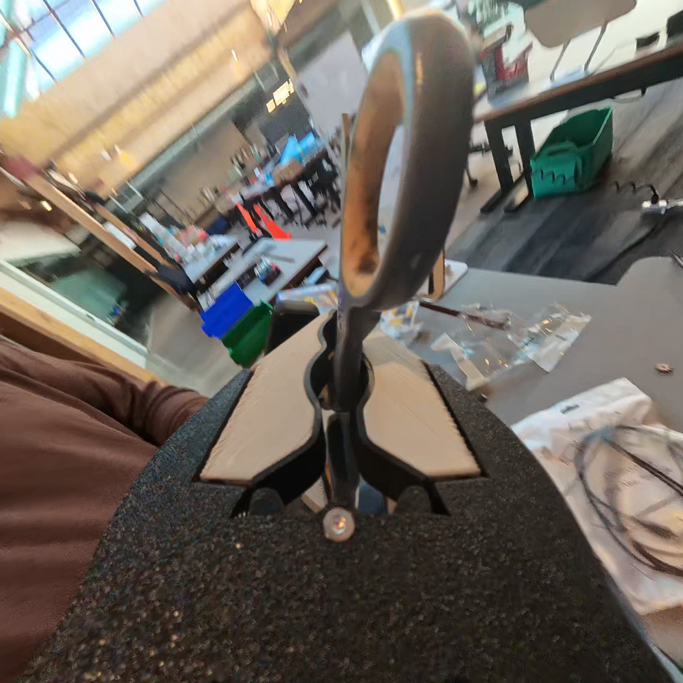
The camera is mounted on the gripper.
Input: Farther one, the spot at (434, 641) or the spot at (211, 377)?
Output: the spot at (211, 377)
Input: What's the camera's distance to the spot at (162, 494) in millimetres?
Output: approx. 60 mm
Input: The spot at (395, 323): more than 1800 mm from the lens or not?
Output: no
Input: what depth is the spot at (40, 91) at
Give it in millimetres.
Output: approx. 3959 mm
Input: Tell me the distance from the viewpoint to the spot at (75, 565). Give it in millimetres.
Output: approx. 228 mm
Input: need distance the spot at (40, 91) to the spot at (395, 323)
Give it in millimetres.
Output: approx. 6293 mm
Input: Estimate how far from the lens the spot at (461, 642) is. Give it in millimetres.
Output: approx. 39 mm
